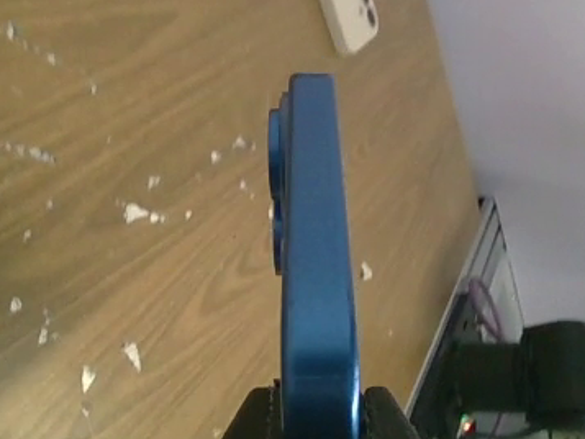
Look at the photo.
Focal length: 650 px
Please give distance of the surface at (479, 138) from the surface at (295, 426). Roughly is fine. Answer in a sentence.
The Euclidean distance from the surface at (479, 138) to the surface at (295, 426) measures 76 centimetres.
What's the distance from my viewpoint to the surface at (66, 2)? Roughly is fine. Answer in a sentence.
From where the picture was taken, the surface at (66, 2) is about 26 centimetres away.
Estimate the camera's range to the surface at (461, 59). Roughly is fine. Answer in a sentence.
The distance between the lens and the surface at (461, 59) is 75 centimetres.
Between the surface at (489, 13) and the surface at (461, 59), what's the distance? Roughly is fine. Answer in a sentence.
The surface at (489, 13) and the surface at (461, 59) sit about 6 centimetres from each other.
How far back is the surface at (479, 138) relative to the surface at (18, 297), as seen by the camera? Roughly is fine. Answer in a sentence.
The front-to-back separation from the surface at (18, 297) back to the surface at (479, 138) is 56 centimetres.
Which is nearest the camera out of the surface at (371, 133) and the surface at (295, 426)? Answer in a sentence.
Depth-wise, of the surface at (371, 133) and the surface at (295, 426), the nearer is the surface at (295, 426).
